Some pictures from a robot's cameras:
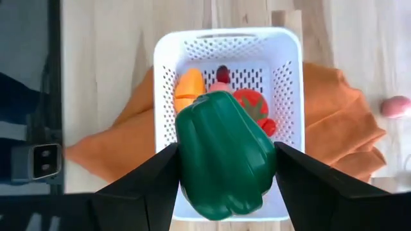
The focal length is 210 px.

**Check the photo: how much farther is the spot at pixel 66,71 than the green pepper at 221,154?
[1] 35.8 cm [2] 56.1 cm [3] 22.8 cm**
3

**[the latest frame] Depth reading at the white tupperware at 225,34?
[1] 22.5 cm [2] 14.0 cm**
1

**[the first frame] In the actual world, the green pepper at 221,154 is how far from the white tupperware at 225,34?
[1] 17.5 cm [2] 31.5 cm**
1

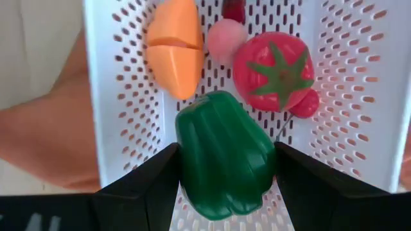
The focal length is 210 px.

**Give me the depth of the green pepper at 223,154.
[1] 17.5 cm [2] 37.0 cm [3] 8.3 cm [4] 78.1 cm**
3

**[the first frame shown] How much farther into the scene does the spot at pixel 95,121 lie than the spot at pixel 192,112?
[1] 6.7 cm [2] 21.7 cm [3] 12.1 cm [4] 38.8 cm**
2

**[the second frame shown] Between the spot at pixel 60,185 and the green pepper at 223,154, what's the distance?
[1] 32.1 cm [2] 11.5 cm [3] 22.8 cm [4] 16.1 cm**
4

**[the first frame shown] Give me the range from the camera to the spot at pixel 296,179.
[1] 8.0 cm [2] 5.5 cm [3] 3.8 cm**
1

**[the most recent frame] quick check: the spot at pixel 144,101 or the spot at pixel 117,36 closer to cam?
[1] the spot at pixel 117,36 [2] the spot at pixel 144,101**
1

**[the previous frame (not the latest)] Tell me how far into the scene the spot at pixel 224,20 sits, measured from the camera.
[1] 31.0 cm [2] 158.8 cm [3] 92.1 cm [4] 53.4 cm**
1

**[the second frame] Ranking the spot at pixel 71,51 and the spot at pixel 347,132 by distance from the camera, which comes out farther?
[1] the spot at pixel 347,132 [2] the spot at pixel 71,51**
2

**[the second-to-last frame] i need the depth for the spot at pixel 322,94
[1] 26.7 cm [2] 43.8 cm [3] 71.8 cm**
1

